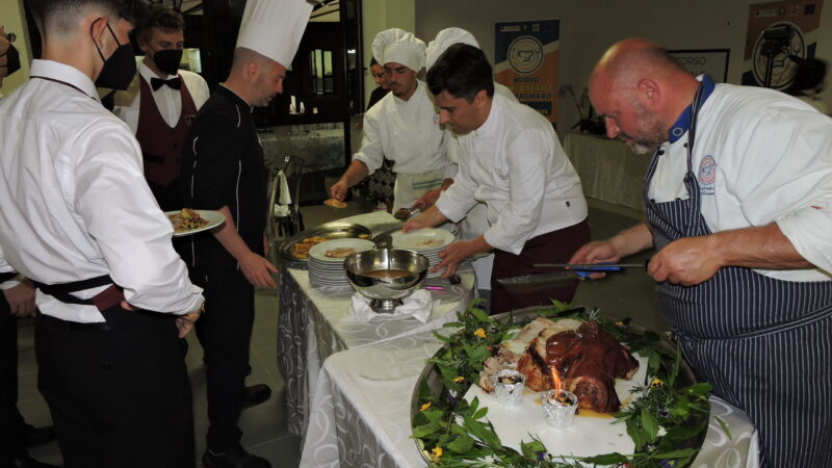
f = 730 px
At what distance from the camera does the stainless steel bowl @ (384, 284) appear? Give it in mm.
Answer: Looks like 2298 millimeters.
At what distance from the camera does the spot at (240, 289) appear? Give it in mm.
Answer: Looks like 2766 millimeters.
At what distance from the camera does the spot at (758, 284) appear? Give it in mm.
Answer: Looks like 1825 millimeters.
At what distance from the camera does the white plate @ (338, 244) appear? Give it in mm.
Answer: Looks like 2829 millimeters.
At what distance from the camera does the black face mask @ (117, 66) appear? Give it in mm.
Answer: Looks like 2019 millimeters.
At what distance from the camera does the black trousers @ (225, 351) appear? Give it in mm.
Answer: Looks like 2757 millimeters.
